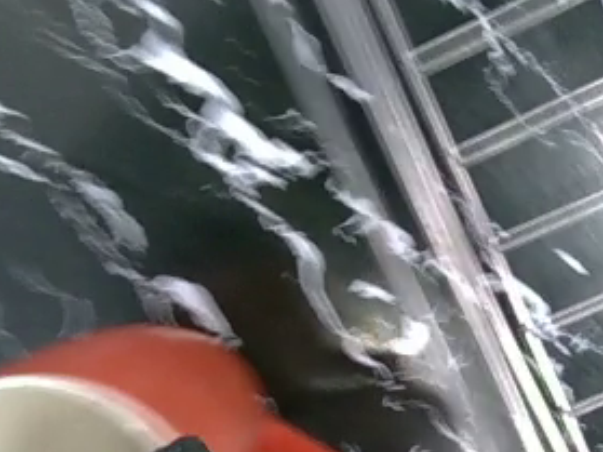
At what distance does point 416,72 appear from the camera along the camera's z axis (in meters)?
0.284

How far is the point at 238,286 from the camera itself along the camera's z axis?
0.998 ft

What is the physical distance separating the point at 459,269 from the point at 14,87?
0.531 feet

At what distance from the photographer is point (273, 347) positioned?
304mm

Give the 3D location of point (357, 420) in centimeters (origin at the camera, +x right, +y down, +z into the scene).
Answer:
(2.0, 7.0, 30.1)

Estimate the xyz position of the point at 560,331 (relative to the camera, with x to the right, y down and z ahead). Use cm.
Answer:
(9.0, 3.6, 28.3)

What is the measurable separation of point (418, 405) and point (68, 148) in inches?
5.88

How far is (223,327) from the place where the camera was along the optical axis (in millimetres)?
307

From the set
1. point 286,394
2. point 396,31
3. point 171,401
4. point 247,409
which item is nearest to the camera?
point 171,401

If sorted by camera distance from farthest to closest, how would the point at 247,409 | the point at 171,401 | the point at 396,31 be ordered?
the point at 396,31 → the point at 247,409 → the point at 171,401

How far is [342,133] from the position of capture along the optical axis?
0.291 metres

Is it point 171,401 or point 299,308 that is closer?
point 171,401

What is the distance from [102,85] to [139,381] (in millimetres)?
121

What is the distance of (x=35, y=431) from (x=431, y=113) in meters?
0.161

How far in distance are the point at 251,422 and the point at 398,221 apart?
0.085 m

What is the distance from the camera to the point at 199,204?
0.995 ft

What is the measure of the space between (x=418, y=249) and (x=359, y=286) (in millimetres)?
24

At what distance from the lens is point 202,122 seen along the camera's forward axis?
0.984 feet

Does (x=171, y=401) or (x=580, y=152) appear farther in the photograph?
(x=580, y=152)

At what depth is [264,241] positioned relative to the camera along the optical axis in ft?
0.986

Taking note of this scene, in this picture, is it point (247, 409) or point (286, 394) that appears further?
point (286, 394)

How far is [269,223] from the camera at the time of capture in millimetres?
299

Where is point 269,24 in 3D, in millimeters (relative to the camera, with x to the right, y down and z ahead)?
(-9, -65, 292)
